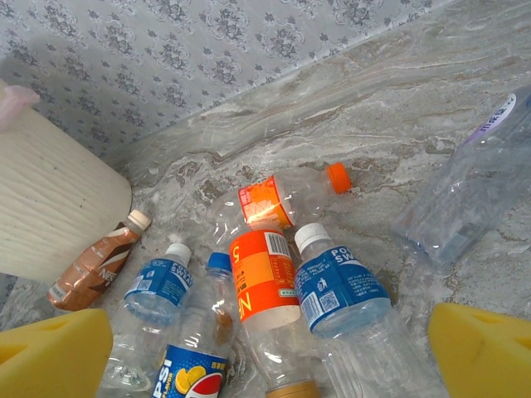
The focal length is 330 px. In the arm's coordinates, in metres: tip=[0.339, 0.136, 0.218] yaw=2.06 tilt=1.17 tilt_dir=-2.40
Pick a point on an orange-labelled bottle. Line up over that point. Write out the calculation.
Orange-labelled bottle: pixel (265, 278)
Spot straight below the gripper: (414, 393)
Gap right in the image: about -0.086 m
Gap up in the image: about 0.088 m
Image right, in the arm's axes = (cos(yaw), sin(yaw)) = (cos(2.06), sin(2.06)) = (-0.470, 0.883)
Image up, in the arm's axes = (-sin(yaw), cos(yaw)) = (-0.883, -0.470)
Move = gap right * image right + gap up * image up = -0.086 * (-0.470, 0.883) + 0.088 * (-0.883, -0.470) = (-0.037, -0.117) m
Goal = tip + move = (0.339, 0.136) + (-0.037, -0.117) = (0.302, 0.019) m
Distance to move = sqrt((-0.037)^2 + (-0.117)^2) = 0.123 m
Lined up before the move (within 0.02 m)? 0.123 >= 0.02, so no
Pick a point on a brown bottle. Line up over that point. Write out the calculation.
Brown bottle: pixel (95, 265)
Spot straight below the gripper: (414, 393)
Gap right in the image: about -0.361 m
Gap up in the image: about 0.174 m
Image right, in the arm's axes = (cos(yaw), sin(yaw)) = (cos(2.06), sin(2.06)) = (-0.470, 0.883)
Image up, in the arm's axes = (-sin(yaw), cos(yaw)) = (-0.883, -0.470)
Move = gap right * image right + gap up * image up = -0.361 * (-0.470, 0.883) + 0.174 * (-0.883, -0.470) = (0.016, -0.401) m
Goal = tip + move = (0.339, 0.136) + (0.016, -0.401) = (0.355, -0.265) m
Distance to move = sqrt(0.016^2 + (-0.401)^2) = 0.401 m
Lined up before the move (within 0.02 m)? 0.401 >= 0.02, so no
